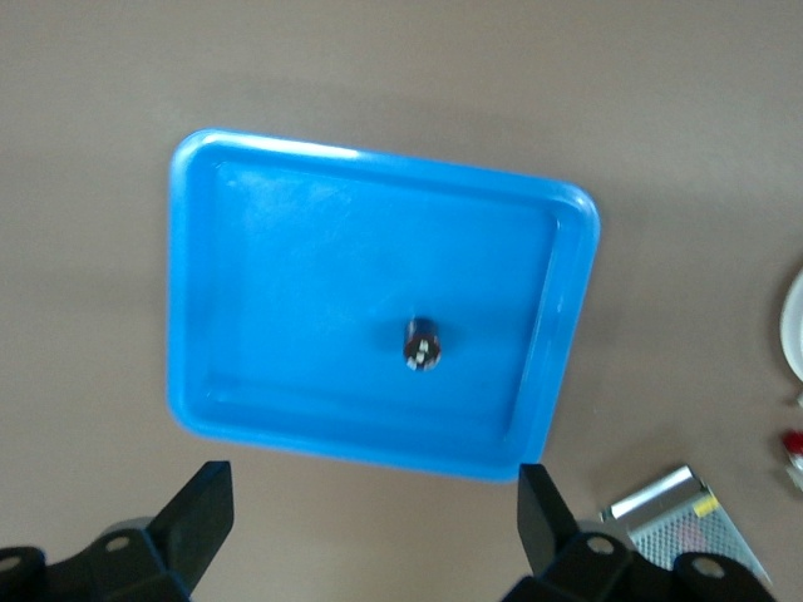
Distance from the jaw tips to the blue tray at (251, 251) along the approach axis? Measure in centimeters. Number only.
25.3
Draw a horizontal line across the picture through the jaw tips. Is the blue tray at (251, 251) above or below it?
above
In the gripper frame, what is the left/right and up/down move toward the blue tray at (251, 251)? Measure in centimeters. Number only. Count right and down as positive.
(-12.0, -8.7)
